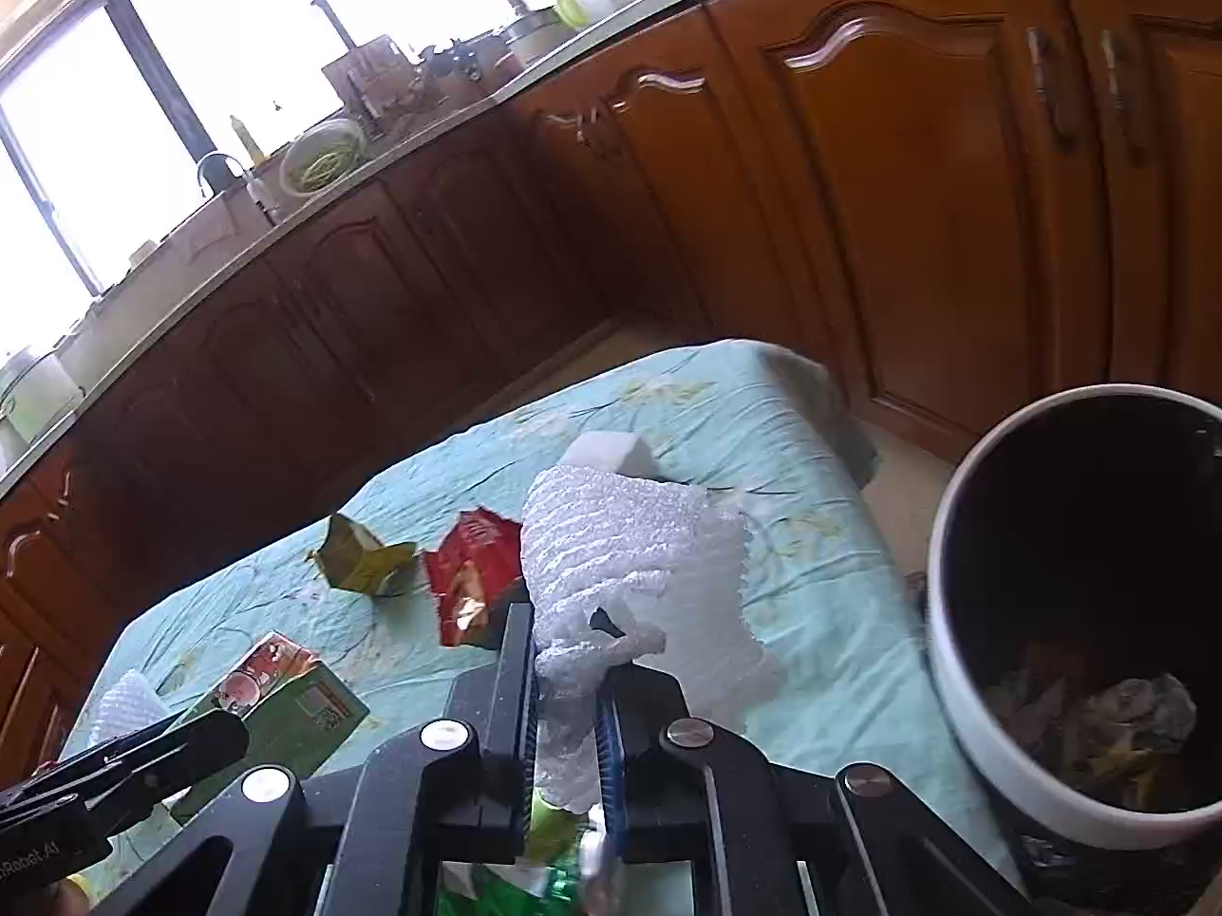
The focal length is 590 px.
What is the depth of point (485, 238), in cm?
142.9
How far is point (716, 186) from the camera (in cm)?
81.8
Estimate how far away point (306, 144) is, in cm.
151.2
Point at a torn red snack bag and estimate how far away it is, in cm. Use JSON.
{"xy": [474, 566], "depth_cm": 29.6}
